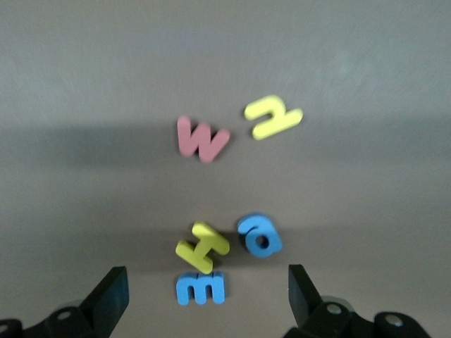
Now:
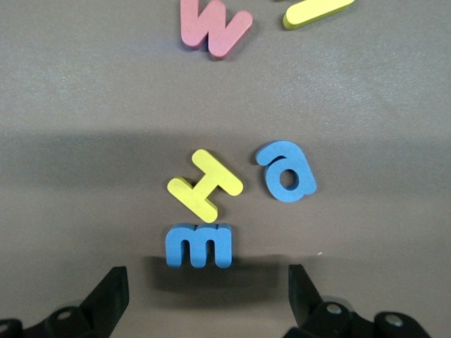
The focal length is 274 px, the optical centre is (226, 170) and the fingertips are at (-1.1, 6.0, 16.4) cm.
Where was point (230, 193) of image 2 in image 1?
[220, 253]
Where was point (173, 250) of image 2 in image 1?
[182, 293]
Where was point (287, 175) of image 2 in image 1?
[260, 239]
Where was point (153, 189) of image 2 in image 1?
[165, 252]
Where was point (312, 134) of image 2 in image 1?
[277, 210]
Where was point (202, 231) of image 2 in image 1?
[202, 279]
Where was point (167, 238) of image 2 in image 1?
[177, 285]
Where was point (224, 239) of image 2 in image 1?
[218, 283]
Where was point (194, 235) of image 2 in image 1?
[197, 282]
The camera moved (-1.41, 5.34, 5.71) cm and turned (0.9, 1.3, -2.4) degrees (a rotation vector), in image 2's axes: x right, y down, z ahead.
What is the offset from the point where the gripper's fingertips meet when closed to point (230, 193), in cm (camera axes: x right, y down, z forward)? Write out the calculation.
Same point in image 1: (220, 253)
Lens distortion: small
Corrected for the turn = (220, 253) rotated by (-0.9, -1.3, 2.4) degrees = (210, 257)
Shift in y = 257 - 193 = 64 px
Pixels from centre = 257 - 170 = 87 px
Depth = (focal length * move down - pixels from centre * move ahead) / shift = (274 * 5.34 - 87 * 5.71) / 64 = (1463.16 - 496.77) / 64 = 966.39 / 64 = 15.1 cm
Right of the camera = (x - centre x) * depth / focal length = (230 - 226) * 15.1 / 274 = 0.2 cm
Down from the camera = (y - centre y) * depth / focal length = (193 - 170) * 15.1 / 274 = 1.3 cm
Offset = (right, down, depth) - fingertips = (0.2, 1.3, 15.1) - (-1.1, 6.0, 16.4) = (1.3, -4.7, -1.3) cm
If I closed now, would that point be between the fingertips? no
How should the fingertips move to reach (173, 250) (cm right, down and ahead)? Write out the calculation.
Same point in image 1: (182, 293)
Lens distortion: small
Corrected for the turn = (182, 293) rotated by (-0.9, -1.3, 2.4) degrees = (170, 297)
Shift in y = 297 - 250 = 47 px
Pixels from centre = 297 - 170 = 127 px
Depth = (focal length * move down - pixels from centre * move ahead) / shift = (274 * 5.34 - 127 * 5.71) / 47 = (1463.16 - 725.17) / 47 = 737.99 / 47 = 15.7 cm
Right of the camera = (x - centre x) * depth / focal length = (173 - 226) * 15.7 / 274 = -3.0 cm
Down from the camera = (y - centre y) * depth / focal length = (250 - 170) * 15.7 / 274 = 4.6 cm
Offset = (right, down, depth) - fingertips = (-3.0, 4.6, 15.7) - (-1.1, 6.0, 16.4) = (-1.9, -1.4, -0.7) cm
If I closed now, would that point be between the fingertips? maybe
